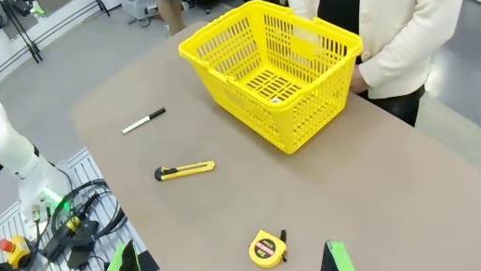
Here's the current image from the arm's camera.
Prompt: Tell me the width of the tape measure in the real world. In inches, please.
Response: 2.7

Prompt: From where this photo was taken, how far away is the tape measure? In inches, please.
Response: 22.6

